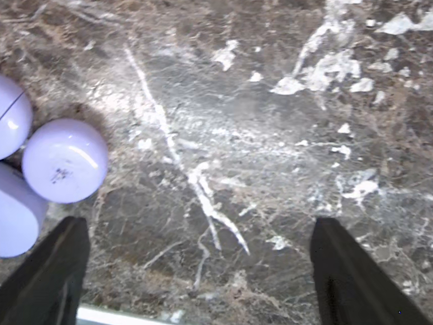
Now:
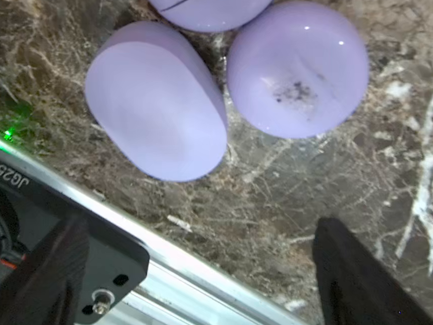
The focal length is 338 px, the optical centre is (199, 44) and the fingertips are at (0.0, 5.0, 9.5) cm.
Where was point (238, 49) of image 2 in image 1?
[24, 161]
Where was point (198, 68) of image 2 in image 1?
[4, 179]
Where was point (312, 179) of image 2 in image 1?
[131, 218]
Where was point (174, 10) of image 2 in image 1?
out of view
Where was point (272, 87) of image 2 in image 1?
[46, 176]
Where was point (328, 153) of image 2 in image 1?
[129, 197]
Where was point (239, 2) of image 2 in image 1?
[4, 140]
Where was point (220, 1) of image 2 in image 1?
out of view
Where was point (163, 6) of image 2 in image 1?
out of view
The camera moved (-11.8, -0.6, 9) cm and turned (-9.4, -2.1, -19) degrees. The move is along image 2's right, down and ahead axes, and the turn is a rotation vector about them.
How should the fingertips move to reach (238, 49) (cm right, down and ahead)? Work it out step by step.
Match in image 1: (24, 161)
Lens distortion: small
Without the rotation = (24, 161) rotated by (9.4, 2.1, 19) degrees = (26, 44)
Parallax in x = 26 - 238 = -212 px
Pixels from centre = 26 - 199 = -173 px
Depth = (focal length * move right - pixels from centre * move ahead) / parallax = (338 * (-11.8) - (-173) * 9) / (-212) = (-3988.4 - (-1557)) / (-212) = -2431.4 / (-212) = 11.5 cm
Right of the camera = (x - centre x) * depth / focal length = (238 - 199) * 11.5 / 338 = 1.3 cm
Down from the camera = (y - centre y) * depth / focal length = (49 - 44) * 11.5 / 338 = 0.2 cm
Offset = (right, down, depth) - fingertips = (1.3, 0.2, 11.5) - (0.0, 5.0, 9.5) = (1.3, -4.8, 2.0) cm
Is that point where the fingertips would close? no
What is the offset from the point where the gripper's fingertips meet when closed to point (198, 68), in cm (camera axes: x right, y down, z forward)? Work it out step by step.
Match in image 1: (4, 179)
Lens distortion: small
Without the rotation = (4, 179) rotated by (9.4, 2.1, 19) degrees = (4, 53)
Parallax in x = 4 - 198 = -194 px
Pixels from centre = 4 - 199 = -195 px
Depth = (focal length * move right - pixels from centre * move ahead) / parallax = (338 * (-11.8) - (-195) * 9) / (-194) = (-3988.4 - (-1755)) / (-194) = -2233.4 / (-194) = 11.5 cm
Right of the camera = (x - centre x) * depth / focal length = (198 - 199) * 11.5 / 338 = 0.0 cm
Down from the camera = (y - centre y) * depth / focal length = (68 - 44) * 11.5 / 338 = 0.8 cm
Offset = (right, down, depth) - fingertips = (0.0, 0.8, 11.5) - (0.0, 5.0, 9.5) = (0.0, -4.2, 2.0) cm
Is that point where the fingertips would close? no
